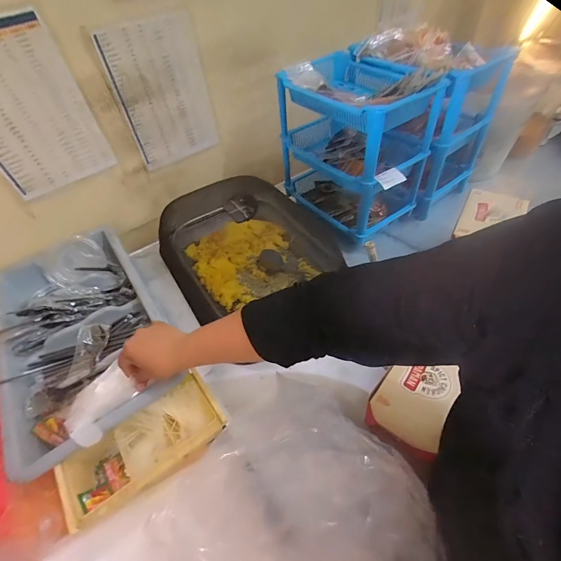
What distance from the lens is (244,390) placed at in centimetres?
58.1

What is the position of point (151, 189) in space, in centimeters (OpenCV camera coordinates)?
(-34.0, -24.1, 86.5)

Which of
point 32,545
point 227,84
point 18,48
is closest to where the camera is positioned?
point 32,545

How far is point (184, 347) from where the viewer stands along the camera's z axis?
0.454 m

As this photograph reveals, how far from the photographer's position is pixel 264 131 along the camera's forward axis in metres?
1.014

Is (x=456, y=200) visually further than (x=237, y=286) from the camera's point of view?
Yes

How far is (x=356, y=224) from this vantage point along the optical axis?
858mm

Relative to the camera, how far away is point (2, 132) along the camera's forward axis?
0.623 meters

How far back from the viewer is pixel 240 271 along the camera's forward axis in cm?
75.6

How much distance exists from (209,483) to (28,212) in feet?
2.362

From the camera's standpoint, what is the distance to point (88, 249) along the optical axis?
31.75 inches

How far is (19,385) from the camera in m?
0.562

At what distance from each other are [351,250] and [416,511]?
532mm

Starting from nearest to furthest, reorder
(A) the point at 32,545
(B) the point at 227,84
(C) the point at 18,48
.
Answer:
(A) the point at 32,545 → (C) the point at 18,48 → (B) the point at 227,84

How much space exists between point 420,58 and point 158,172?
0.679 m

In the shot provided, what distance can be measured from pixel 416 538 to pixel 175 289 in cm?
59.9

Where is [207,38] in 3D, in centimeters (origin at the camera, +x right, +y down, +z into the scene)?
(-16.1, -53.0, 71.8)

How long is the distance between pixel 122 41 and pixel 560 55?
1.676m

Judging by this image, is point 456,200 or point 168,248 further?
point 456,200

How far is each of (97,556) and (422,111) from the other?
3.030ft

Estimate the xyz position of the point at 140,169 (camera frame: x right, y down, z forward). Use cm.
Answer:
(-35.1, -27.9, 82.1)

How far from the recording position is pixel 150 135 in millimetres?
785

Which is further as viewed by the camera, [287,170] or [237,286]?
[287,170]
